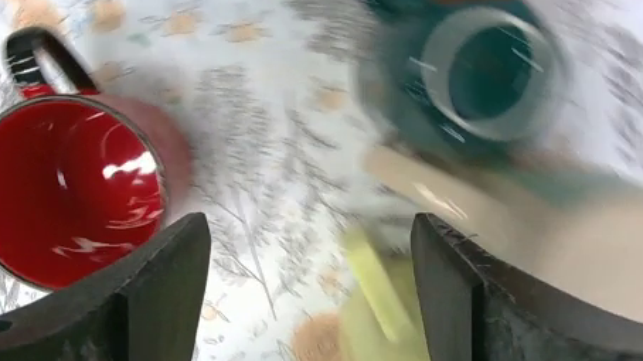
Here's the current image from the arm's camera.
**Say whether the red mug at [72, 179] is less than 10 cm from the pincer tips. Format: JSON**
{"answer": false}

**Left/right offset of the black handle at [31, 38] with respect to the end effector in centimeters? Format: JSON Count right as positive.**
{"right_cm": -12.2}

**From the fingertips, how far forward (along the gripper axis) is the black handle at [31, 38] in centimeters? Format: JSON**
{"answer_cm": 11.6}

